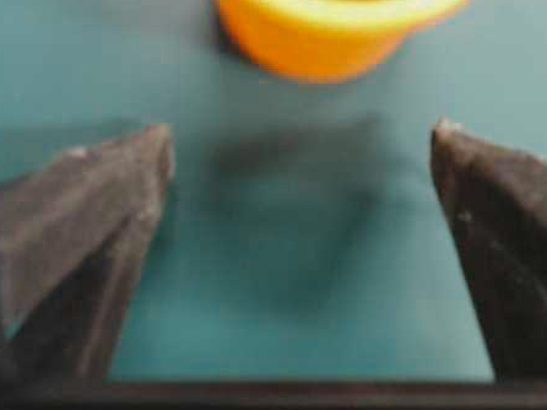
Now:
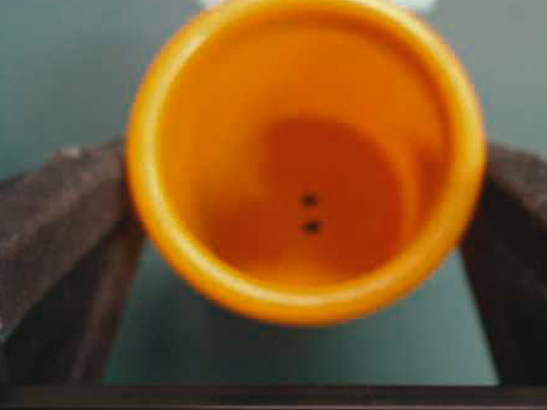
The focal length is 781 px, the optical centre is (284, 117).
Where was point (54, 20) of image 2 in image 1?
out of view
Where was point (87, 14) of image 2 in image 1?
out of view
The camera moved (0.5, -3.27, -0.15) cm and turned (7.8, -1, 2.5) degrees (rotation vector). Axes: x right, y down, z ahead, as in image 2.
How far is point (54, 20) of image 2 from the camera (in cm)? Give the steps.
In image 1: out of view, so can't triangulate
Depth by eye ≈ 20.0 cm
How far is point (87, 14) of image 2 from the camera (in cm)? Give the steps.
In image 1: out of view, so can't triangulate
Depth by eye ≈ 20.1 cm
